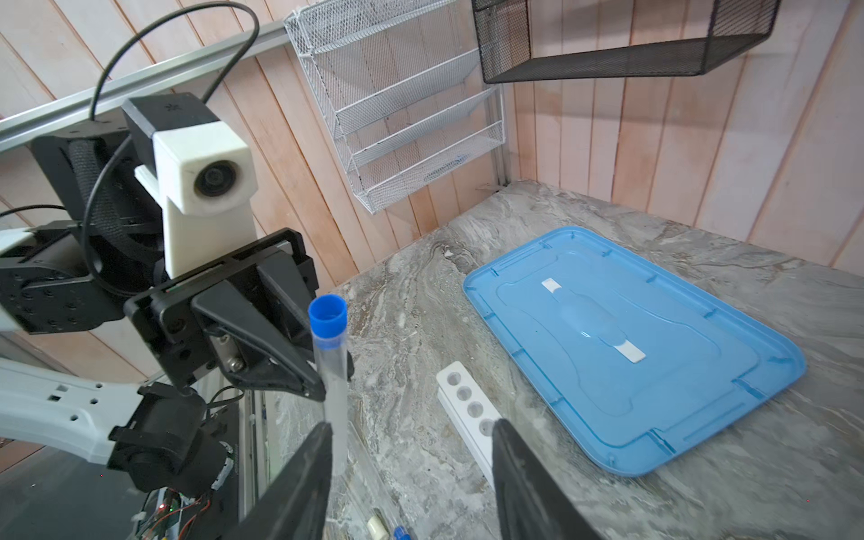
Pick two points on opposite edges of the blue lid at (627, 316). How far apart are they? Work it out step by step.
Actual size ~ 34.6 cm
Opposite edges: (561, 228), (715, 432)
Size in the image = sqrt((715 - 561)**2 + (432 - 228)**2) = 256 px
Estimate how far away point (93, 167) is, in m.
0.175
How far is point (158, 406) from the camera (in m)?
0.343
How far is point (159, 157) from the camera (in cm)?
12.6
